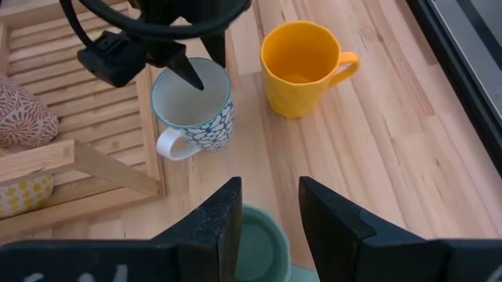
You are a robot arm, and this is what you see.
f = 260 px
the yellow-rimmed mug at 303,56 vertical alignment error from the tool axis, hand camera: Up 45 millimetres
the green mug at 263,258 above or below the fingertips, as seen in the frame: Below
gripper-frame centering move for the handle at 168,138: Left 91 millimetres and down 29 millimetres
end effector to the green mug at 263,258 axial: 132 millimetres
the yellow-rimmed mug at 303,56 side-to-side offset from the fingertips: Right 62 millimetres
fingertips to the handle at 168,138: 173 millimetres
